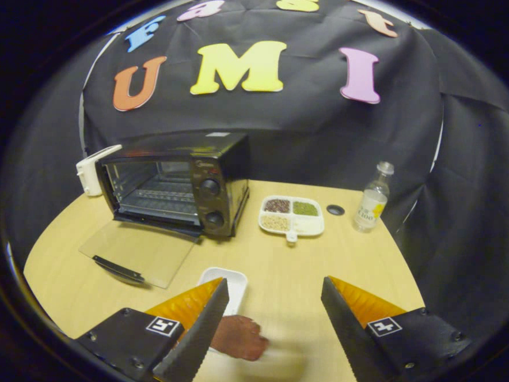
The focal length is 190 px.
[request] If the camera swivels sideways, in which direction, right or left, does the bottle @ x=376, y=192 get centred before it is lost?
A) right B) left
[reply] A) right
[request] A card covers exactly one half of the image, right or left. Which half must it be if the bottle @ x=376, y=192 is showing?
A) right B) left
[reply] B) left
